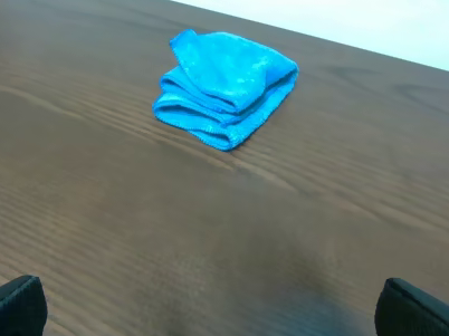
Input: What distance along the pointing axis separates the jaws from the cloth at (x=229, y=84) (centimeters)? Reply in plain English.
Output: Measured along the approach axis, the fingertips are short of the cloth at (x=229, y=84) by 29.3 cm.
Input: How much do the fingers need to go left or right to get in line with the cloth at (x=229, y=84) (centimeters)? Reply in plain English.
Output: The left/right displacement of the cloth at (x=229, y=84) relative to the tool tip is 2.1 cm right.
